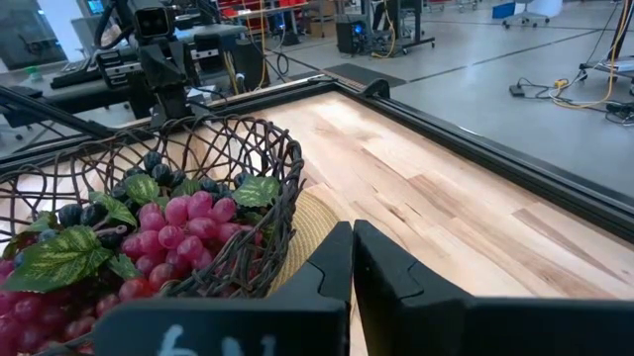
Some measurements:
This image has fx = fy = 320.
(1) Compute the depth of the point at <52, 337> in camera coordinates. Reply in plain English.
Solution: Measured from the camera, the point at <52, 337> is 209 mm away.
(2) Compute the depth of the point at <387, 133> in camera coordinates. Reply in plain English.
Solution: Measured from the camera, the point at <387, 133> is 530 mm away.
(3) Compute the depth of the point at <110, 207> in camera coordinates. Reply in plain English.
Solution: Measured from the camera, the point at <110, 207> is 258 mm away.
